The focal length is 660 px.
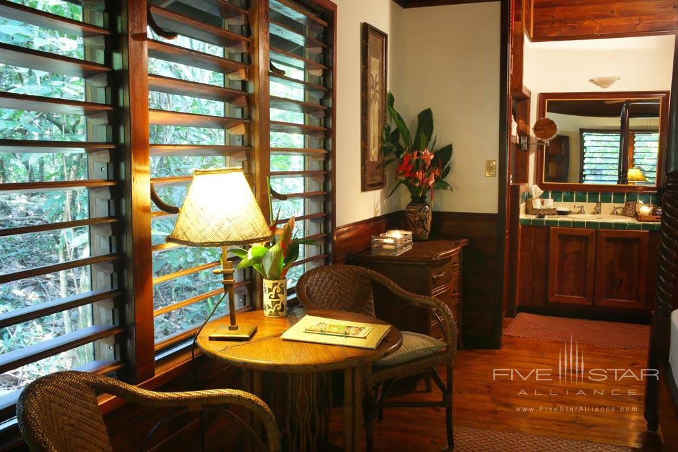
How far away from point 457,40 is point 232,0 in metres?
2.35

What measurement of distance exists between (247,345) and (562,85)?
4.70 metres

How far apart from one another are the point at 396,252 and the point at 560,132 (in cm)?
289

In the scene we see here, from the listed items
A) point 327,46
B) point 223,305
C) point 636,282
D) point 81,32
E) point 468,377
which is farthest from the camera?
point 636,282

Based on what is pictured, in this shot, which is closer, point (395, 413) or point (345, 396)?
point (345, 396)

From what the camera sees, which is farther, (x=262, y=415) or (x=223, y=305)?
(x=223, y=305)

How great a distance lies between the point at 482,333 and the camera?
4492 mm

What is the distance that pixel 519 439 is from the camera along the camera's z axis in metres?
3.04

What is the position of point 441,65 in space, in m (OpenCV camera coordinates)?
(0.70, -1.10, 4.50)

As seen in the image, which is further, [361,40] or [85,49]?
[361,40]

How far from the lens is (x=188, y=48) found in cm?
230

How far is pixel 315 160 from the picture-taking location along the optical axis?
10.6 ft

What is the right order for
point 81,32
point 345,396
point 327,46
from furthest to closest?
point 327,46 > point 345,396 > point 81,32

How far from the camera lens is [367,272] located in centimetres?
306

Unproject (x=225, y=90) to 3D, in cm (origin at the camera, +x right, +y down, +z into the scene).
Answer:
(-41, -49, 236)

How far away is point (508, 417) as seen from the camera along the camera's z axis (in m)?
3.30

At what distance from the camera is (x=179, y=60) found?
2.20 metres

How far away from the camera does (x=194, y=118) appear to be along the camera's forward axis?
2.22m

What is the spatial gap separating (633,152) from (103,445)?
211 inches

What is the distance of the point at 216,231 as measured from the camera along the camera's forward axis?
200 centimetres

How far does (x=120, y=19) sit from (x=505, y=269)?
3.73 meters

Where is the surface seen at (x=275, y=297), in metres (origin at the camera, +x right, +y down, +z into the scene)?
(-0.23, 0.27, 2.42)

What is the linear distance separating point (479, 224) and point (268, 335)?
2.66m
